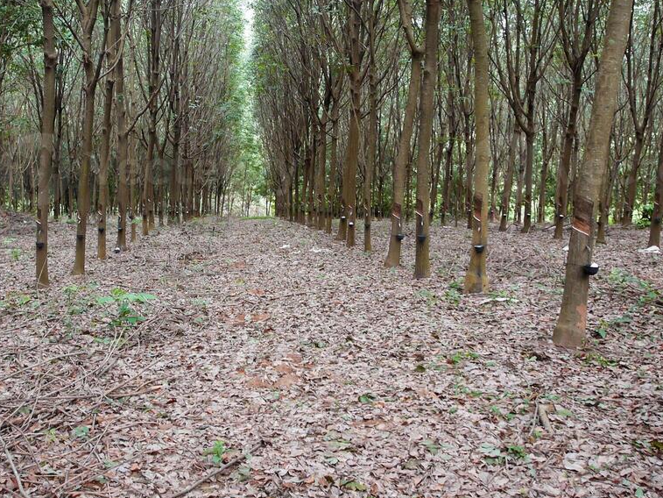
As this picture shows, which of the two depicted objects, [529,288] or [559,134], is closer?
[529,288]

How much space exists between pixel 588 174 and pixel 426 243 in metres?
4.49

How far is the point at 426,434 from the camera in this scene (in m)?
4.53

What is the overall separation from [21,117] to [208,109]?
11376mm

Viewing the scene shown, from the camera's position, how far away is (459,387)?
211 inches

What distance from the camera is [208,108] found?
92.1 ft

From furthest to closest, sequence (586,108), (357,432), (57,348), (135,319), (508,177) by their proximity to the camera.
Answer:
(586,108) → (508,177) → (135,319) → (57,348) → (357,432)

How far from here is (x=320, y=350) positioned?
6.47m

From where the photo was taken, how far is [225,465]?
397cm

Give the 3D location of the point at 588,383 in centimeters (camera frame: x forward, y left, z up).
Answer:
(543, -231, -120)

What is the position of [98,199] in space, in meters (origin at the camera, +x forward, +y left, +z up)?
(12.35, 5.81, 1.23)

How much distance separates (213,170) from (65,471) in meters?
39.3

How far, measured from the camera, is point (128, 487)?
3.61m

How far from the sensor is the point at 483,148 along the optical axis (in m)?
8.46

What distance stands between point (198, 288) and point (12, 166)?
90.1 feet

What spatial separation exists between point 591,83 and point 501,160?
6.49 metres

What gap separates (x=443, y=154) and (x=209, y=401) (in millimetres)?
26288

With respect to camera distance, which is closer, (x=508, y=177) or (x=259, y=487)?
(x=259, y=487)

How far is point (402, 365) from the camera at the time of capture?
5.99 metres

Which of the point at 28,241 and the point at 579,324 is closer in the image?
the point at 579,324

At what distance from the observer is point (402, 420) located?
15.6ft

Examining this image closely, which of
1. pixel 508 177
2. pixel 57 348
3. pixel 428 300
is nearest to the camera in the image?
pixel 57 348

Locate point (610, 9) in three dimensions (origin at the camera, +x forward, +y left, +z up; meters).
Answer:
(5.64, -2.81, 2.47)
